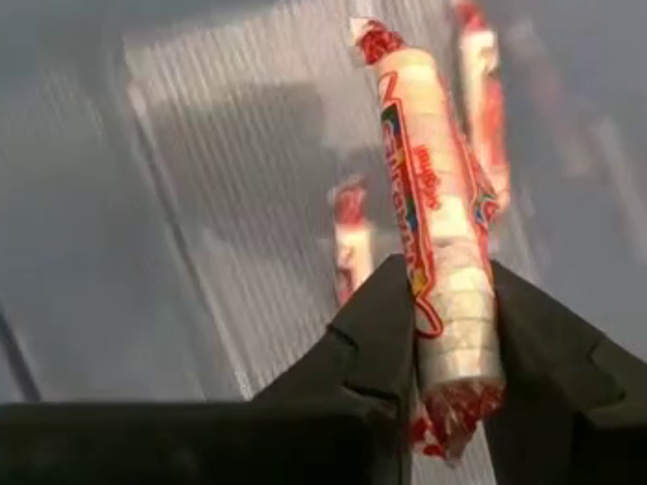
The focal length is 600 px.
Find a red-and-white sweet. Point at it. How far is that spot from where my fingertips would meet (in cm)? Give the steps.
Where the fingertips would meet: at (454, 277), depth ≈ 10.9 cm
Red-and-white sweet: at (442, 206), depth ≈ 9.1 cm
Ahead = object depth - fingertip depth = 9.1 - 10.9 = -1.8 cm
Right of the fingertips ≈ -0.4 cm
Down from the fingertips ≈ -1.4 cm
Total distance = √(ahead² + right² + down²) = √((-1.8)² + (-0.4)² + (-1.4)²) = 2.3 cm
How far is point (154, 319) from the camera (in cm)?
20.4
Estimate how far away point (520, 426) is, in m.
0.076
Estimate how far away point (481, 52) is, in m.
0.212
